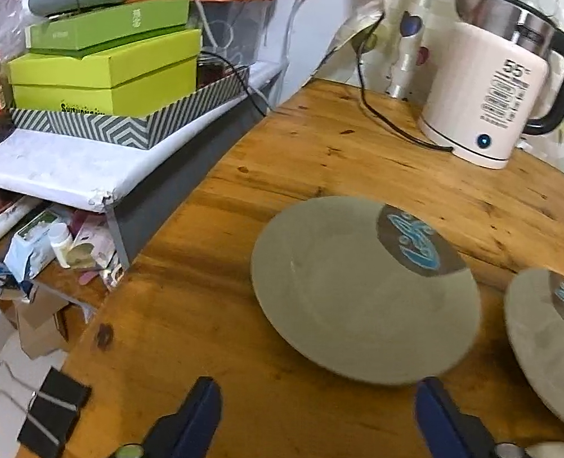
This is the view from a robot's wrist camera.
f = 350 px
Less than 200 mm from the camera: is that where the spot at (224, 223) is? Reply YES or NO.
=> NO.
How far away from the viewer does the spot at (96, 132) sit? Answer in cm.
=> 34.3 cm.
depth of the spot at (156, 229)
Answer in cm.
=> 40.4 cm.
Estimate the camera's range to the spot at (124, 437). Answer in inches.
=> 5.3 in.
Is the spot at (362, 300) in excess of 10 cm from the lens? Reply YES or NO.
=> YES.
